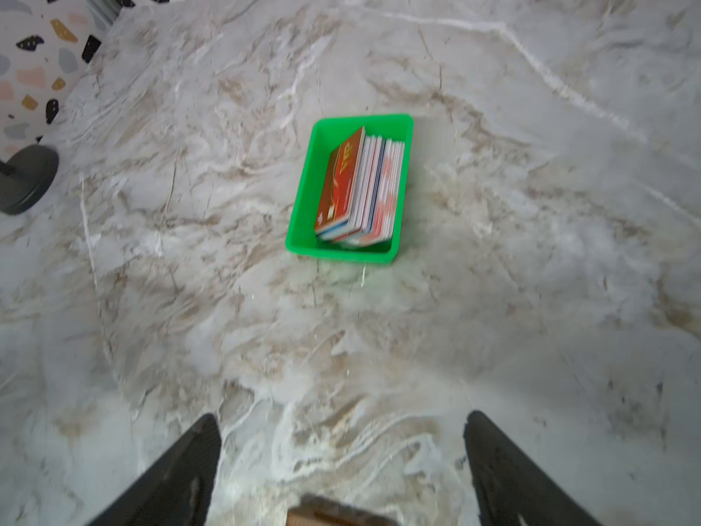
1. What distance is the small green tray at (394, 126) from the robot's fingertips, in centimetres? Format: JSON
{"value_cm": 23.9}
